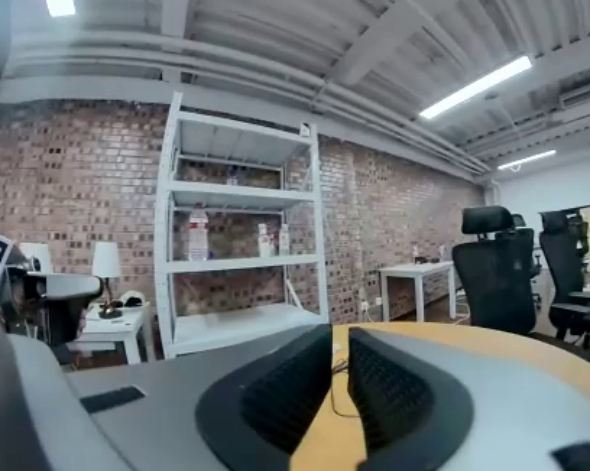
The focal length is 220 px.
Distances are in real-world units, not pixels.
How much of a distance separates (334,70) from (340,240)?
5.552 ft

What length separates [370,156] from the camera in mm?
2422

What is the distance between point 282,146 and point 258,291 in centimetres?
113.7

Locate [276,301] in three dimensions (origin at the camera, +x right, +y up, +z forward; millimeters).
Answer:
(-161, -552, 1847)

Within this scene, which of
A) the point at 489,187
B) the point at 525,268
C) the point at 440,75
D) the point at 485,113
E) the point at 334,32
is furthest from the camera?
the point at 489,187

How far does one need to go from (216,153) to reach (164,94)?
763mm

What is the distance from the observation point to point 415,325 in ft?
2.185

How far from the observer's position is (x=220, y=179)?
1742 mm

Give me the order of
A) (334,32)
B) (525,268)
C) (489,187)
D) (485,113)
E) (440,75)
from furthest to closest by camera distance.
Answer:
1. (489,187)
2. (485,113)
3. (440,75)
4. (334,32)
5. (525,268)

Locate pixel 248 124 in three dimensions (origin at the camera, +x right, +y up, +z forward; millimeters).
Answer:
(-305, 658, 1253)

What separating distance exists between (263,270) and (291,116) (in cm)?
148.9

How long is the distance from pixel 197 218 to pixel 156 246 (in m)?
0.254

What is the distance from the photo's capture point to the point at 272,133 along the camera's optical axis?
1.324 metres

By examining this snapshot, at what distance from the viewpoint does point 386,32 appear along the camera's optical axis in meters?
1.153

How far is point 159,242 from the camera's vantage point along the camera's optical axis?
3.350 ft

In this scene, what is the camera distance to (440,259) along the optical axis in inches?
84.33

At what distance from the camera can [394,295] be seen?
2.307m

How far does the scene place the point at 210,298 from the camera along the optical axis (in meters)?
1.656

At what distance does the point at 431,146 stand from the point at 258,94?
2.383 metres

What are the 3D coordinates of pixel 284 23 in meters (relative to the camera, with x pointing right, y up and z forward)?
(-0.187, 1.689, 1.352)

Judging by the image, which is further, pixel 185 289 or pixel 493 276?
pixel 185 289

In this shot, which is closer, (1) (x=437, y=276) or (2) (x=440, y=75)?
(2) (x=440, y=75)

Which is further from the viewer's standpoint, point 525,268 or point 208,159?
point 208,159
